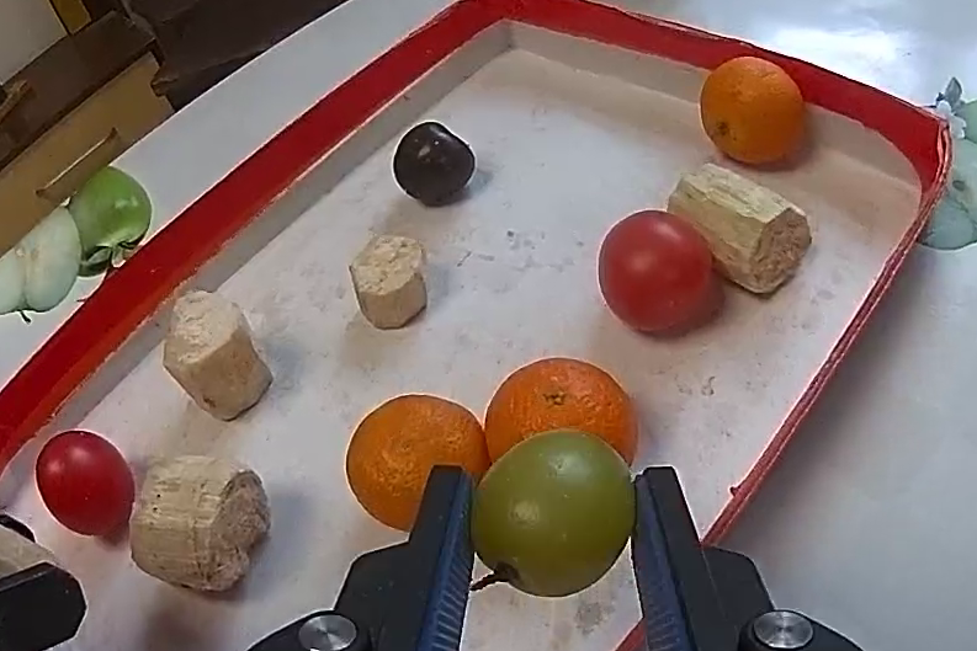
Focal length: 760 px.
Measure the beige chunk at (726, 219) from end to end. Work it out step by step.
Actual size ≈ 4.2 cm
Edges: (676, 186), (797, 266)
Apparent size = √((797 - 676)² + (266 - 186)²) = 145 px
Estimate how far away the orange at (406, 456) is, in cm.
18.3
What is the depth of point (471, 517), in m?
0.114
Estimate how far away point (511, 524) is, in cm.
11.1
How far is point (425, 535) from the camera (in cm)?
9.8
